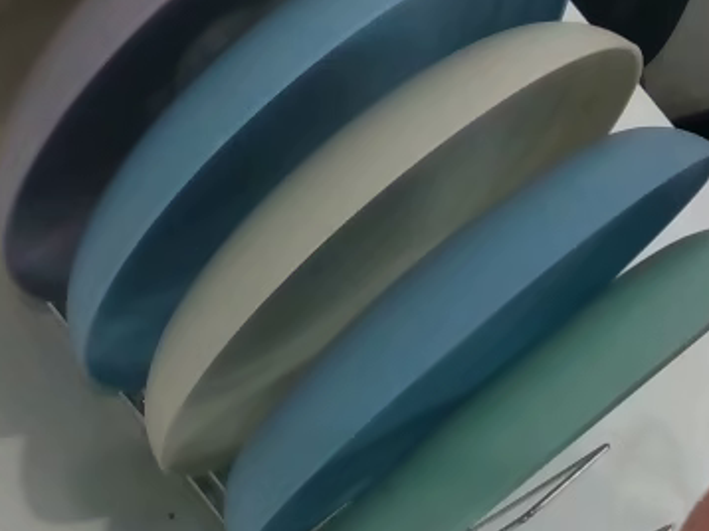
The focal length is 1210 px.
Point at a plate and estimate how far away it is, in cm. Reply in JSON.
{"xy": [442, 133], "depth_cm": 27.4}
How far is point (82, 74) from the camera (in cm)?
28.3
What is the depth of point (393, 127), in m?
0.278
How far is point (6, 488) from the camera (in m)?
0.372
